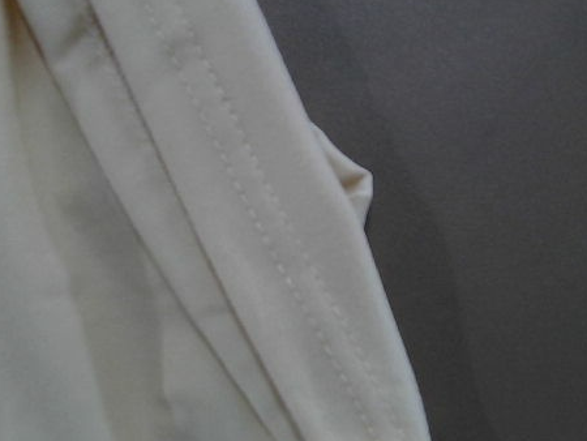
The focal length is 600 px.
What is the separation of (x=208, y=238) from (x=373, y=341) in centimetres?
4.5

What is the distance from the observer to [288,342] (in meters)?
0.137

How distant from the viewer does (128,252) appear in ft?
0.479

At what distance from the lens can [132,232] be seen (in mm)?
146

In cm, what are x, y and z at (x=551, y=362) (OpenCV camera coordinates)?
(6.5, 3.6, 15.0)

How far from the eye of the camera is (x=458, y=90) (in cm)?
15.3

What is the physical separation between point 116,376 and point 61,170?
0.167 ft

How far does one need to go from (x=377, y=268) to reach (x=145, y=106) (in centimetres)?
6.9

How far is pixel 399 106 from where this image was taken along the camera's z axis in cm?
15.3

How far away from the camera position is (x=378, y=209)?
0.503 ft

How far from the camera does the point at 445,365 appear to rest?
5.96 inches

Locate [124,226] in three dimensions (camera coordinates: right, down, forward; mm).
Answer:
(-41, 1, 146)

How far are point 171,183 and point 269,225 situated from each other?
0.025 m

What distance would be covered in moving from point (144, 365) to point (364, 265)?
0.193 feet

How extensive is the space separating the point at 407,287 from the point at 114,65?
0.294 feet

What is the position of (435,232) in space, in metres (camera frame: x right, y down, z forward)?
(0.036, 0.003, 0.152)

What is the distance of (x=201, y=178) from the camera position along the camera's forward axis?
0.140 meters

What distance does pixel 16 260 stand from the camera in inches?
5.56
